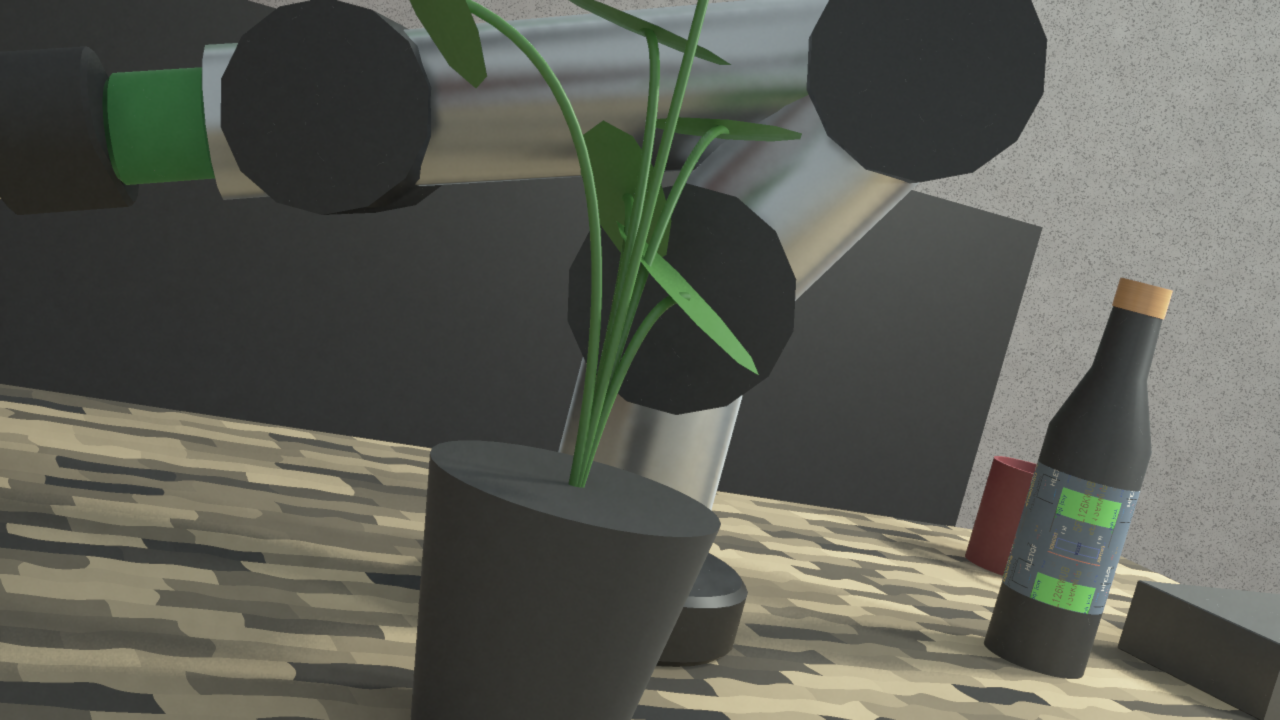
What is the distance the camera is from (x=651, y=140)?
56.0 centimetres

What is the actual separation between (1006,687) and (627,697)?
346 mm

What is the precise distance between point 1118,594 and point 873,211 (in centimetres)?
57.9

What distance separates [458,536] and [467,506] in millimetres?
12

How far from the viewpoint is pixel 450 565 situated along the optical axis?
1.736 ft

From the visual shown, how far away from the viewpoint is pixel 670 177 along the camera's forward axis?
51.68 inches

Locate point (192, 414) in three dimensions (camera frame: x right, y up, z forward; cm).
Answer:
(-28.4, -3.5, 95.5)

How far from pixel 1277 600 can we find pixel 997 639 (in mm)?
272

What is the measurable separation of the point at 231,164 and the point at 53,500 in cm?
18.5

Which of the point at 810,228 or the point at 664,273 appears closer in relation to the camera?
the point at 664,273

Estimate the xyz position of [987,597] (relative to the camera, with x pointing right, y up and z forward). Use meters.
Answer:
(0.238, -0.163, 1.029)

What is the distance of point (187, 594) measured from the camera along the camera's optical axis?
633 millimetres

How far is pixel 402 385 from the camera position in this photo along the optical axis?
124.6 cm

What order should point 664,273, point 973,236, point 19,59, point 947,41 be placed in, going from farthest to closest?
point 973,236 → point 19,59 → point 947,41 → point 664,273

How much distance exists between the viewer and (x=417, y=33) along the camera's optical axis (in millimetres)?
762

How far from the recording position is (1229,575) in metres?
4.518

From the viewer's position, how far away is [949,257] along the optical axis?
4.814 feet

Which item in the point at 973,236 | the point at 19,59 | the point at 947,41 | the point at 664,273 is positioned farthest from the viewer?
the point at 973,236

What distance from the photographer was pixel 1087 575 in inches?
33.86

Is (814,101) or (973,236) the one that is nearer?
(814,101)

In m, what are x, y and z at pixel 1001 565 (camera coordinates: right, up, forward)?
(0.268, -0.152, 1.115)

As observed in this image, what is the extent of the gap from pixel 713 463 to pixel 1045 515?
0.809ft
